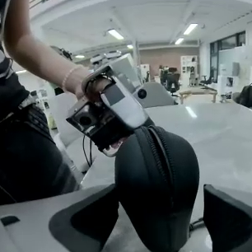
A string stretched from the spot at pixel (96,32) to the spot at pixel (119,84) would measure 4385 mm.
A string stretched from the spot at pixel (249,179) to the spot at pixel (96,74) would measure 334 mm.
A string stretched from the spot at pixel (91,170) to the spot at pixel (204,66) would measure 5354 mm.
From the camera's viewpoint, the closer of the spot at pixel (249,179) and the spot at pixel (88,54) is the spot at pixel (249,179).
